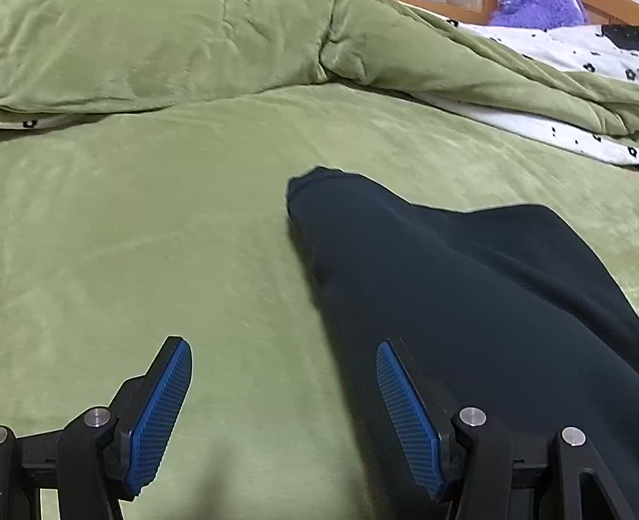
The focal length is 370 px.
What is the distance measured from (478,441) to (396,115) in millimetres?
498

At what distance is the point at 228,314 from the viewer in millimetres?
255

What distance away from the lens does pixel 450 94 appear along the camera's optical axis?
509mm

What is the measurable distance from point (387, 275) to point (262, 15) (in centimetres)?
50.3

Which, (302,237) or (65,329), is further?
(302,237)

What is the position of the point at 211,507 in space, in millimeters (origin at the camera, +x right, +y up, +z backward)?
(-56, -138, -166)

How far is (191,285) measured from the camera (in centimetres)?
26.8

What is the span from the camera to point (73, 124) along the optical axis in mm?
432

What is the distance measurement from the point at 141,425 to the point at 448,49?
0.61 meters

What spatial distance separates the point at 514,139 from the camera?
1.634 feet

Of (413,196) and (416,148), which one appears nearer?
(413,196)

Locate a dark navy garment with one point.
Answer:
(483, 313)

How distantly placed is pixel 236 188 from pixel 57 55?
380 millimetres

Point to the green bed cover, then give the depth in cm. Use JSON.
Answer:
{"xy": [50, 265], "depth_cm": 26.3}

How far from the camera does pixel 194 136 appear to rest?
0.41 metres

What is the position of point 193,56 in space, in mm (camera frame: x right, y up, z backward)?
(-184, 305, -470)

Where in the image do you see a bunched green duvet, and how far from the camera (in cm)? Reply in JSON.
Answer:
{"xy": [170, 42], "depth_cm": 45.6}

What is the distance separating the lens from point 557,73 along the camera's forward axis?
52.1 centimetres

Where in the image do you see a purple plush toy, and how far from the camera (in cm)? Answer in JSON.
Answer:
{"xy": [540, 6], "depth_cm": 78.9}

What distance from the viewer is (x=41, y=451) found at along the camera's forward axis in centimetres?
5.9

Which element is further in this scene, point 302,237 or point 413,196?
point 413,196
